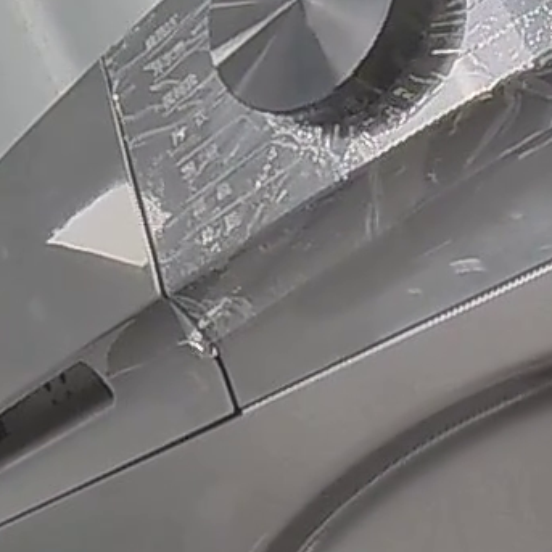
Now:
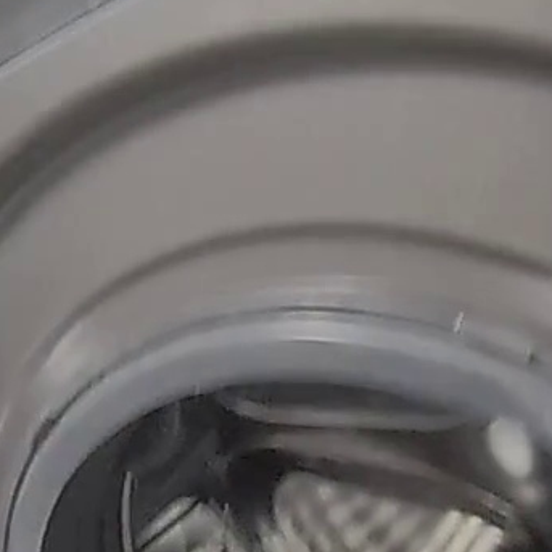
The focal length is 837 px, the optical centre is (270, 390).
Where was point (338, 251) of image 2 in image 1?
out of view
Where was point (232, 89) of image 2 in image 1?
out of view
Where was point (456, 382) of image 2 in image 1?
out of view
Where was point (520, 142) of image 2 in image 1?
out of view
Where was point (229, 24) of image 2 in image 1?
out of view
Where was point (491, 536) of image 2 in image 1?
out of view
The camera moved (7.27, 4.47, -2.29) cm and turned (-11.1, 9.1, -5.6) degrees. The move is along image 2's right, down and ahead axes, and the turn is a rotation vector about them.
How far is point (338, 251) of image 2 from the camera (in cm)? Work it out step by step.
Match in image 1: out of view, so can't triangulate
Depth by eye ≈ 21.8 cm
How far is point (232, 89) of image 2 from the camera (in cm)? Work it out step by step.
Match in image 1: out of view, so can't triangulate
Depth by eye ≈ 21.2 cm
